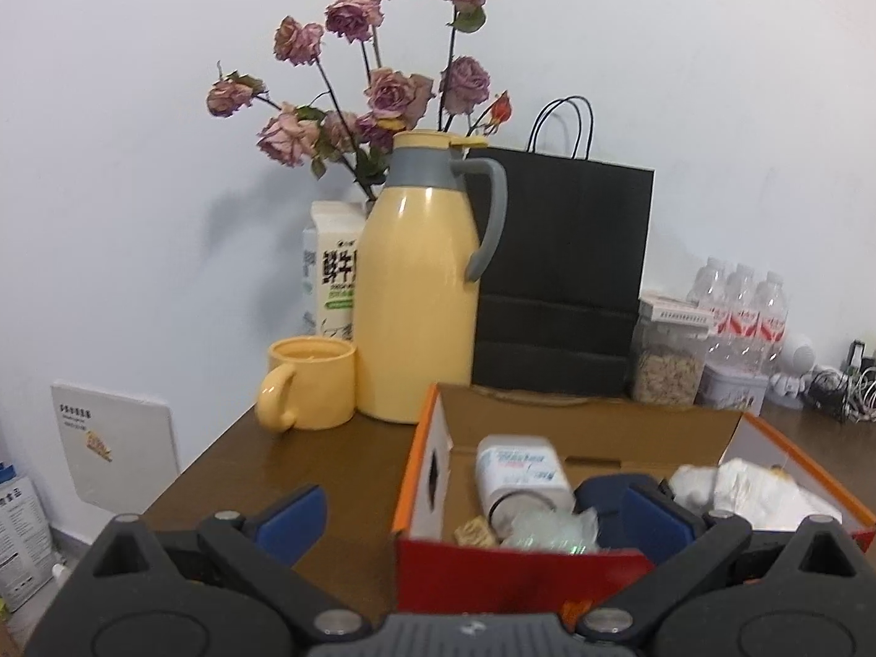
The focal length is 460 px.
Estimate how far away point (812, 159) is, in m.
0.622
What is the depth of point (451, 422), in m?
0.435
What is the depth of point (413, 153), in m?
0.442
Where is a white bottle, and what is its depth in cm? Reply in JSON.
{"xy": [772, 302], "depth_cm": 67.7}
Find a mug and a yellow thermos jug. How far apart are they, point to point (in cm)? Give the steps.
Mug: pixel (308, 386), depth ≈ 44.4 cm
Yellow thermos jug: pixel (421, 260), depth ≈ 45.3 cm
Offset in the image plane ≈ 17.0 cm
Depth offset = 45.3 - 44.4 = 0.9 cm
Total distance = √(offset in the image plane² + depth offset²) = √(17.0² + 0.9²) = 17.0 cm
